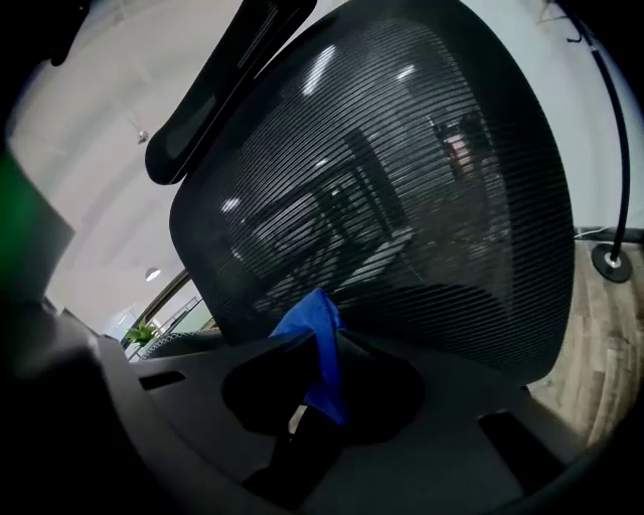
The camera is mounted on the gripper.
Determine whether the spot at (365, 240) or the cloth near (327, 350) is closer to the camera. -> cloth near (327, 350)
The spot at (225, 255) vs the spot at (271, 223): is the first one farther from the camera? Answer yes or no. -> yes
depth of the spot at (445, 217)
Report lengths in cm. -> 10
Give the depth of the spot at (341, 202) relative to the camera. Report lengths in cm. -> 13
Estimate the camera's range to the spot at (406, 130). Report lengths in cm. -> 9
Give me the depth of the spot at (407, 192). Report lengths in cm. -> 11
